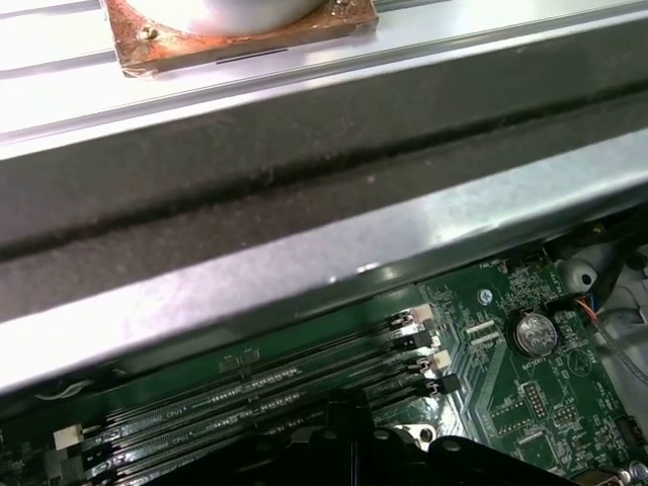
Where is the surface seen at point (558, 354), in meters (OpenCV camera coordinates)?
(0.113, 0.051, 0.191)

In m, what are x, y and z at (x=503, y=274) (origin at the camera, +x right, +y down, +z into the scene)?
(0.090, 0.013, 0.199)

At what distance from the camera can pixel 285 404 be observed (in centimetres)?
16.9

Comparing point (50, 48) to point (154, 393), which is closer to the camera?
point (154, 393)

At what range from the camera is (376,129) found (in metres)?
0.038

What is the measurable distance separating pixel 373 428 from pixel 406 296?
83 mm

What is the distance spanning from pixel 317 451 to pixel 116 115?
0.684 feet

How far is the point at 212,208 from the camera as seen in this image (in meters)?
0.035

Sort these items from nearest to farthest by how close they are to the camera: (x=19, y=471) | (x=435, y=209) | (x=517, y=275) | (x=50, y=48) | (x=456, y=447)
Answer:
1. (x=435, y=209)
2. (x=456, y=447)
3. (x=19, y=471)
4. (x=517, y=275)
5. (x=50, y=48)

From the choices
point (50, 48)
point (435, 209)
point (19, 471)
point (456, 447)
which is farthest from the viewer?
point (50, 48)

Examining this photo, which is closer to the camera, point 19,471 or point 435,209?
point 435,209

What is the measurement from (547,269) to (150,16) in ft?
0.854

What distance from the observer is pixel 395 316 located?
182 millimetres

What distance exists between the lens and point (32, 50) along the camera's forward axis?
22.6 centimetres

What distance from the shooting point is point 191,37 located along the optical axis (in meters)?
0.230

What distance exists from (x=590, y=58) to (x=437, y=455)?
3.37 inches

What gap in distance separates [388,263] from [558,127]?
0.025 meters

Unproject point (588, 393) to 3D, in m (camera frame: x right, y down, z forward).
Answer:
(0.125, 0.069, 0.187)

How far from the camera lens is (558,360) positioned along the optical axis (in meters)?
0.190

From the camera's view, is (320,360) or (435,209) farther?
(320,360)

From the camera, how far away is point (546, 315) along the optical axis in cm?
18.9

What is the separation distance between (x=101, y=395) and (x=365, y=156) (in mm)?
171

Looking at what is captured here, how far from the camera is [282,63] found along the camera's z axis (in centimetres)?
24.2
